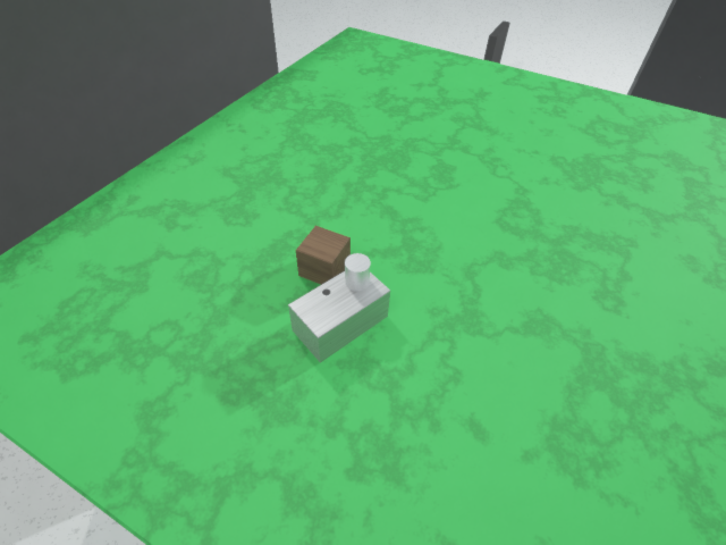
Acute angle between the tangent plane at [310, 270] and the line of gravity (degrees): 0
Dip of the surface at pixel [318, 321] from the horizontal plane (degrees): 0
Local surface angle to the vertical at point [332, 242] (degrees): 90
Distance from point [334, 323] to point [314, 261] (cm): 7
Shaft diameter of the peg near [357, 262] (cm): 2
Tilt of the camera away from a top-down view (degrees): 41
